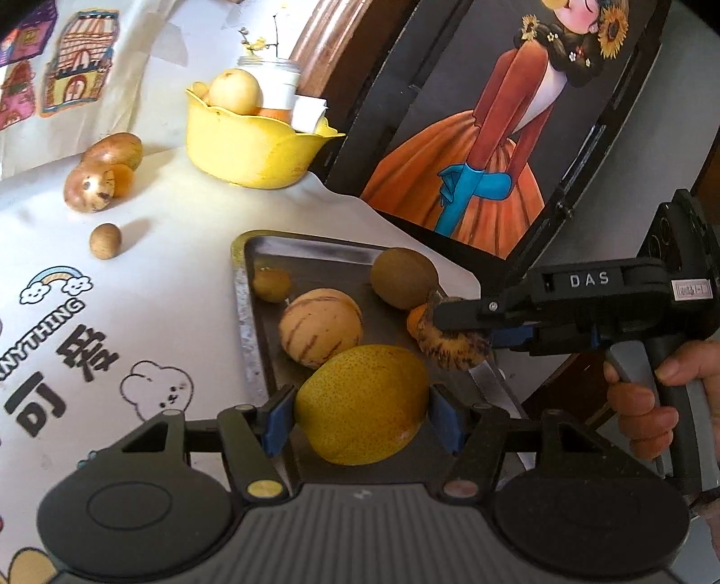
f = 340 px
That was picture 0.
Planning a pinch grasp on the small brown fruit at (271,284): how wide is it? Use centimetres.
2.9
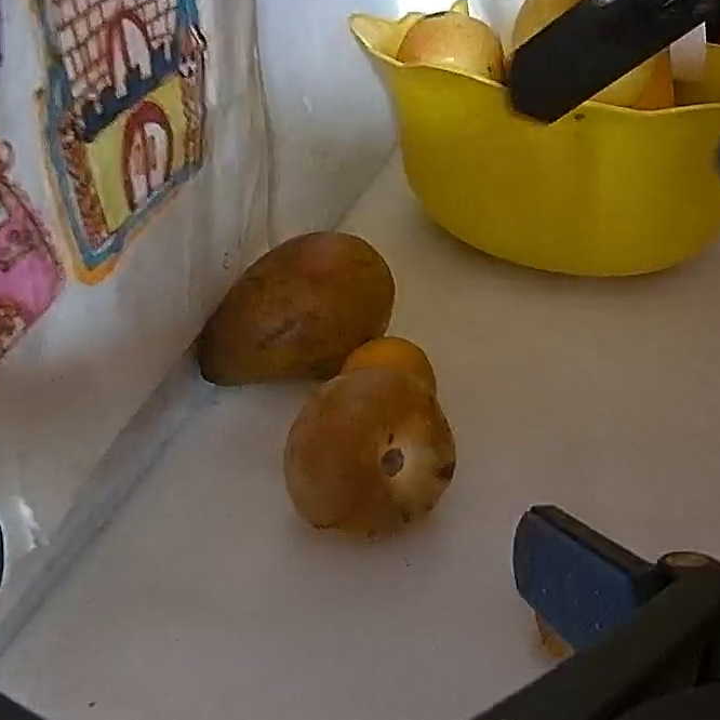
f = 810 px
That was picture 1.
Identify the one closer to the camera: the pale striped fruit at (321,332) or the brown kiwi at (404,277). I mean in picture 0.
pale striped fruit
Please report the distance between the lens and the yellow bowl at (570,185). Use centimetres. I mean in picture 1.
29.6
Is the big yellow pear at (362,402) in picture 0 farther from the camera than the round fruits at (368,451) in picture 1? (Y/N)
N
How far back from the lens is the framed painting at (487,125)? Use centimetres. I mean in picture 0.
70.5
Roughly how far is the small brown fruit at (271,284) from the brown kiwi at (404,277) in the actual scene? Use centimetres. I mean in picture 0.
11.1
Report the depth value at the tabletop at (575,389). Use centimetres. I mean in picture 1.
27.9
